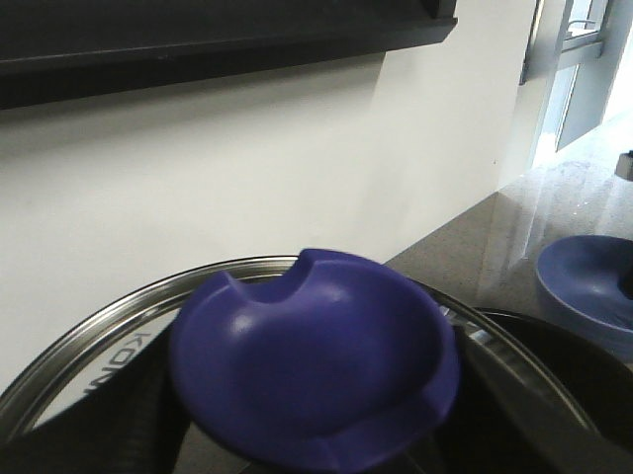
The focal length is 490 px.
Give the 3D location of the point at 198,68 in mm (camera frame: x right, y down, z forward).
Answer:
(-70, -87, 287)

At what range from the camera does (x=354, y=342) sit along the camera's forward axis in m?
0.106

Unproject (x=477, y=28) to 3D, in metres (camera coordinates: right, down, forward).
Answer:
(0.208, -0.247, 0.640)

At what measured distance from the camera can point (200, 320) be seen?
3.97 inches

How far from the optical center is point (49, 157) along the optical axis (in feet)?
1.002

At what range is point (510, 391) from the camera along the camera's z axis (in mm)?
89

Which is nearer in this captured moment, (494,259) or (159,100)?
(159,100)

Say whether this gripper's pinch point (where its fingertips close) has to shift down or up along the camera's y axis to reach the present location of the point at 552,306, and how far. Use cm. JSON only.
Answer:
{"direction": "down", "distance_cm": 5.3}

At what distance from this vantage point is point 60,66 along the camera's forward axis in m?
0.228

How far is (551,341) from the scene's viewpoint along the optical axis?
0.375 m

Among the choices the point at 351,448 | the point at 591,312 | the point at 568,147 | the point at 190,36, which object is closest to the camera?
the point at 351,448

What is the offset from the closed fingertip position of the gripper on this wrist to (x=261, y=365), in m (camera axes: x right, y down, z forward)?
(-0.011, -0.003, -0.017)

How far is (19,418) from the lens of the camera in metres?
0.060

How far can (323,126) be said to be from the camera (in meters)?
0.487

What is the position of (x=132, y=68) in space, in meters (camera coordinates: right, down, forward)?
(-0.096, -0.077, 0.254)

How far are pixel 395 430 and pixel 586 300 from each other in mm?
530

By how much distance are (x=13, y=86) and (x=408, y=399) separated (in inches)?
8.69

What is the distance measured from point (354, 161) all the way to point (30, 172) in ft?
1.076

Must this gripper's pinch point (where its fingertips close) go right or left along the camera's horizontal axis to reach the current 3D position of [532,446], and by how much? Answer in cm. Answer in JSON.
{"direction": "right", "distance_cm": 3.4}

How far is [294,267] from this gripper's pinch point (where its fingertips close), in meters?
0.022

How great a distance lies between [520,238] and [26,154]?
26.30 inches

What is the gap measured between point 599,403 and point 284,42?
1.077ft

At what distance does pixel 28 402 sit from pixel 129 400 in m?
0.020

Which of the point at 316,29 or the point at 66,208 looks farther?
the point at 316,29

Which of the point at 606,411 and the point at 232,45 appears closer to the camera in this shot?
the point at 232,45

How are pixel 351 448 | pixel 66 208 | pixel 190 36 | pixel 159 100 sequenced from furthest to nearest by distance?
pixel 159 100
pixel 66 208
pixel 190 36
pixel 351 448

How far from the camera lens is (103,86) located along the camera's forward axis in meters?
0.251
